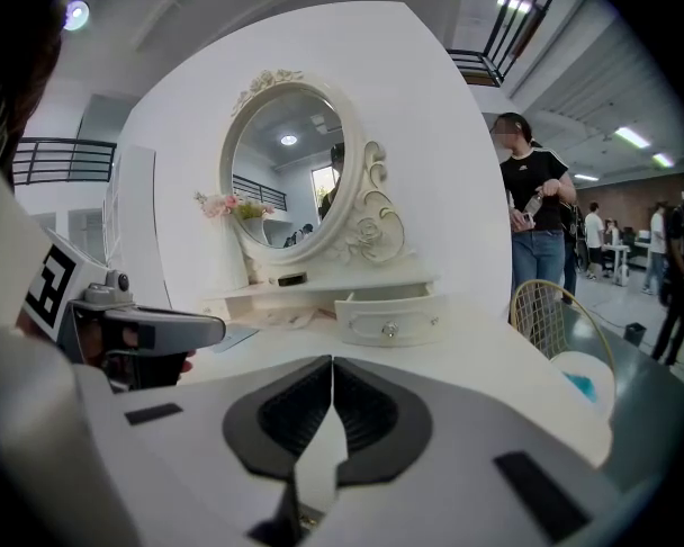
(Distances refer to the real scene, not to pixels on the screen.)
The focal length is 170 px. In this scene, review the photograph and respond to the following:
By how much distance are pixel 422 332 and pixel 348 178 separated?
0.376m

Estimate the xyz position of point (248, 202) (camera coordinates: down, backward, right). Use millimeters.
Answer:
(-258, -538, -335)

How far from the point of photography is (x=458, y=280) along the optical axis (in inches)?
15.56

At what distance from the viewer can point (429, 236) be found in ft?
1.279

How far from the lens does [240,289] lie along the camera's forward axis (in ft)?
1.510

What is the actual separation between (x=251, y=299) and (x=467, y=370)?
0.596m

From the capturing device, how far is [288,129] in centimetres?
44.1

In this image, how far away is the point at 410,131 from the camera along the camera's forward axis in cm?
35.2

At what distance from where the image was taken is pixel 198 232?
1.935 feet

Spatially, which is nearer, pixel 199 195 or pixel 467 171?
pixel 467 171

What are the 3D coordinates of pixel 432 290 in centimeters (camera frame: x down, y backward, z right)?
(3.0, -27.2, 15.6)

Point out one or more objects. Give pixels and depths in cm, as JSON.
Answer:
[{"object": "drawer", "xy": [389, 316], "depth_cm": 23.5}]

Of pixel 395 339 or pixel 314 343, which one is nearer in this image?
pixel 395 339

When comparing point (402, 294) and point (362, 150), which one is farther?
point (362, 150)

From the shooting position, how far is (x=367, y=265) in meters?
0.432

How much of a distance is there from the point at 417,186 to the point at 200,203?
0.625m

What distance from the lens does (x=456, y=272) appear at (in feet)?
1.288

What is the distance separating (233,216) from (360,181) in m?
0.400
